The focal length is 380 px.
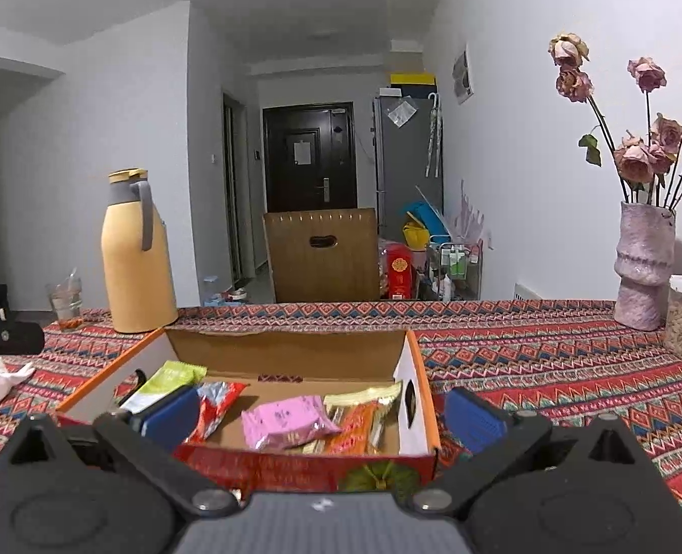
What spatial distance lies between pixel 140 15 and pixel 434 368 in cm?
354.0

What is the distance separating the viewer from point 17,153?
2.576 metres

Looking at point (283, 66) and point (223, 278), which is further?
point (283, 66)

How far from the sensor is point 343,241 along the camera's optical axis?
130.5 centimetres

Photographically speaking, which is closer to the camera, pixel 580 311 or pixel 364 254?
pixel 580 311

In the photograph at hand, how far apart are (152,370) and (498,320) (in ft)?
1.898

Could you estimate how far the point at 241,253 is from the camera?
3.931 metres

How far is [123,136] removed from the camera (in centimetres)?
257.9

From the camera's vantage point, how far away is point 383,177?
3054 mm

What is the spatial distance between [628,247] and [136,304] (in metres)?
0.942

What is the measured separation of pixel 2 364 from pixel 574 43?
109.4 cm

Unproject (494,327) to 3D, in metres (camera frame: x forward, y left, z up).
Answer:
(0.626, -0.272, -0.085)

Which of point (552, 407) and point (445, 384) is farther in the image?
point (445, 384)

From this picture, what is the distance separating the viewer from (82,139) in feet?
8.438

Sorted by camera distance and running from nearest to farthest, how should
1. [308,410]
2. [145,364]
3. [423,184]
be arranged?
[308,410] → [145,364] → [423,184]

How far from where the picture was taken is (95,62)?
2409mm

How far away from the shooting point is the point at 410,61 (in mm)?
3409

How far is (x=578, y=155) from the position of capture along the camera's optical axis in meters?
0.977

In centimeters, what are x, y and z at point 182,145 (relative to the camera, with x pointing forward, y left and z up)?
(260.8, 120.4, 103.0)

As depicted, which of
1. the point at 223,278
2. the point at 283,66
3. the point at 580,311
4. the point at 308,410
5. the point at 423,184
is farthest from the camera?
the point at 283,66

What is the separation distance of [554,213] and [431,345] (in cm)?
94.8

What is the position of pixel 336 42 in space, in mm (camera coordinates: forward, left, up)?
(3712, 19, 2693)

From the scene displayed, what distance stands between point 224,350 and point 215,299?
110.03 inches
